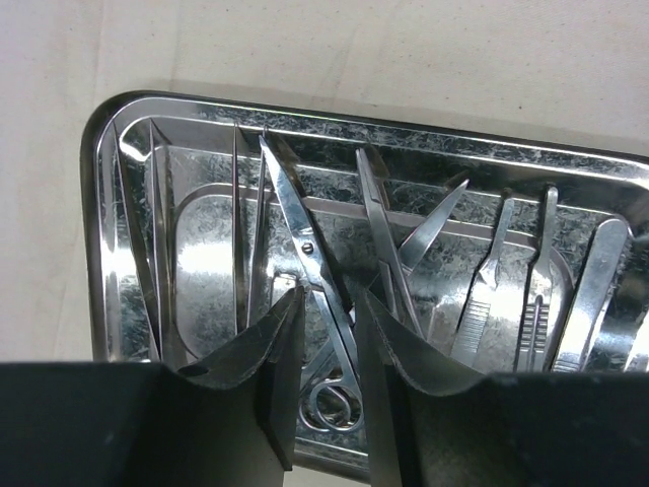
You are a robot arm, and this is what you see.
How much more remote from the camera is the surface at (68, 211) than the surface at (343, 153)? roughly 3.5 centimeters
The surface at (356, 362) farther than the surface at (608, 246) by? roughly 3.5 centimeters
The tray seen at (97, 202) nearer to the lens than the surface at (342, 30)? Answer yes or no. no
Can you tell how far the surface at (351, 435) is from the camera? roughly 19.2 centimeters
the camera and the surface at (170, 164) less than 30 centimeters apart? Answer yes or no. yes
